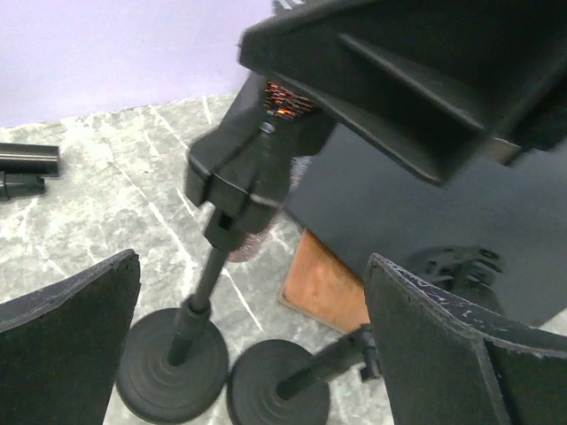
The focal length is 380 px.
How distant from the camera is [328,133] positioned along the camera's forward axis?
0.169 m

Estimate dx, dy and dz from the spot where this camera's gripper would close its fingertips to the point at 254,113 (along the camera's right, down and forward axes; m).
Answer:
(0.002, -0.055, -0.006)

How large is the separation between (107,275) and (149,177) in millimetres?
401

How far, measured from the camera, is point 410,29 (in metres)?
0.102

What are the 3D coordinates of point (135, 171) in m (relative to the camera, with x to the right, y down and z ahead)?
(-0.193, -0.054, 0.491)

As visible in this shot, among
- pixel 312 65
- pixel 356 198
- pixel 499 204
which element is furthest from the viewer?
pixel 356 198

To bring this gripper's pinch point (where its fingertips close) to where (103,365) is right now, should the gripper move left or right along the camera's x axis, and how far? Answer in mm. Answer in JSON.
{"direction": "left", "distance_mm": 42}

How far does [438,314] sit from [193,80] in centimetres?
57.3

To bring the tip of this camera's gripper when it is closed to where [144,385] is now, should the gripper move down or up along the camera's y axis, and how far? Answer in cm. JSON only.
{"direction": "down", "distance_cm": 14.1}

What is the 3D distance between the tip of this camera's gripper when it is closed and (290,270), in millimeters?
329

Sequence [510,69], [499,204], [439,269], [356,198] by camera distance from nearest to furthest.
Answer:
[510,69] → [439,269] → [499,204] → [356,198]

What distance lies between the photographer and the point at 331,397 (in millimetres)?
411

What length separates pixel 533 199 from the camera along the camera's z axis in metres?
0.384

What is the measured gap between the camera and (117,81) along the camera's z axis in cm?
50.8

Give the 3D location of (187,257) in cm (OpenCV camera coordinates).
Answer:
(-11.3, 5.3, 44.6)

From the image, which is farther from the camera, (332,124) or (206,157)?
(332,124)

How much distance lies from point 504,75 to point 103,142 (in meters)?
0.499

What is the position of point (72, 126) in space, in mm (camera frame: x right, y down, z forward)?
(-282, -115, 495)

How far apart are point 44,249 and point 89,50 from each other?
0.246m

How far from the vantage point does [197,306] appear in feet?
0.843

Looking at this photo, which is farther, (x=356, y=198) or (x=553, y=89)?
(x=356, y=198)

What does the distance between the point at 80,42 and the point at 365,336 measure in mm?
450

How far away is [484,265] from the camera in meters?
0.257

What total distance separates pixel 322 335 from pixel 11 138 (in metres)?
0.448

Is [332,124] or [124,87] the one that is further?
[124,87]

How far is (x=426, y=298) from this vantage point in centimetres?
9.9

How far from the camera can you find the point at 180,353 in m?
0.337
